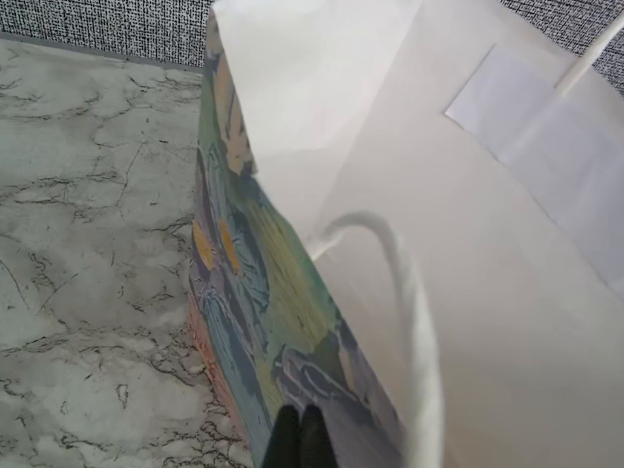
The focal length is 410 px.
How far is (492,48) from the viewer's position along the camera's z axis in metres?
0.155

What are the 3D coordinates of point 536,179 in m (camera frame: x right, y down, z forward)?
(0.090, -0.021, 0.168)

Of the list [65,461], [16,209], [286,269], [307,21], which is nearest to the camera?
[286,269]

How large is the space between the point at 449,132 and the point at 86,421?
0.283 meters

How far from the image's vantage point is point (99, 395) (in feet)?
0.938

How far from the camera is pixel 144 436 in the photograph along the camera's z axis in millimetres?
283

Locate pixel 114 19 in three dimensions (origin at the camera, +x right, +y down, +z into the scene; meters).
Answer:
(-0.228, -0.231, 0.432)

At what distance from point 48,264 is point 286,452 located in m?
0.310

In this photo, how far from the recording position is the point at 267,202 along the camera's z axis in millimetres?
90

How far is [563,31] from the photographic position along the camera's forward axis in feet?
1.609

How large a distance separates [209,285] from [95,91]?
1.099 ft

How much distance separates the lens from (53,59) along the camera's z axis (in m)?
0.410

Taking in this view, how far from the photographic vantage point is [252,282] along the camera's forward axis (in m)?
0.112

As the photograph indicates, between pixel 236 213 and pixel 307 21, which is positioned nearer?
pixel 236 213

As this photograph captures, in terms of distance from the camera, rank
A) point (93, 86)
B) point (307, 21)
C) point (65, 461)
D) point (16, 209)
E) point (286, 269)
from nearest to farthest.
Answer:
1. point (286, 269)
2. point (307, 21)
3. point (65, 461)
4. point (16, 209)
5. point (93, 86)

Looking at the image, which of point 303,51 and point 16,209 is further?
point 16,209

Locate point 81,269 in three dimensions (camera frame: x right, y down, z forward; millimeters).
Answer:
(-186, 25, 319)

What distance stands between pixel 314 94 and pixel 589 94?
10.1cm

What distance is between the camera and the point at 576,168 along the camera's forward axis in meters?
0.155

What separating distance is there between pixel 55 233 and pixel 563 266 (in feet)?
1.149

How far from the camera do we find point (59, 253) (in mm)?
319

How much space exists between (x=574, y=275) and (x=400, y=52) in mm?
110

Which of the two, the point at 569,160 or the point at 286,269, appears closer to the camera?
the point at 286,269
